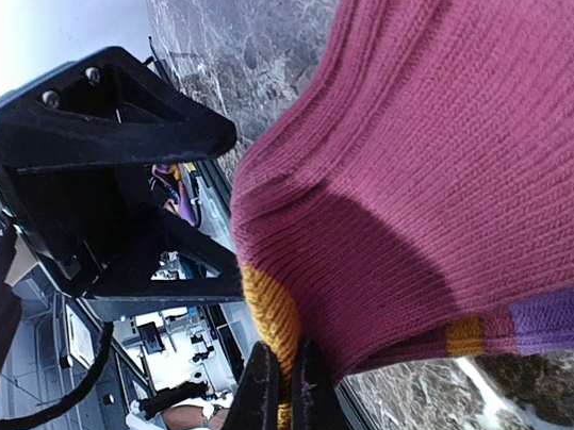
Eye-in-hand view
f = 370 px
does the spot at (x=347, y=44) exceed 14 centimetres in distance from the camera
(Y/N)
N.
does the spot at (x=215, y=82) exceed 10 centimetres in distance from the camera
(Y/N)
Y.
does the spot at (x=432, y=73) exceed 10 centimetres in distance from the camera
(Y/N)
N.
does the spot at (x=141, y=34) exceed 100 centimetres in distance from the camera
(Y/N)
N.
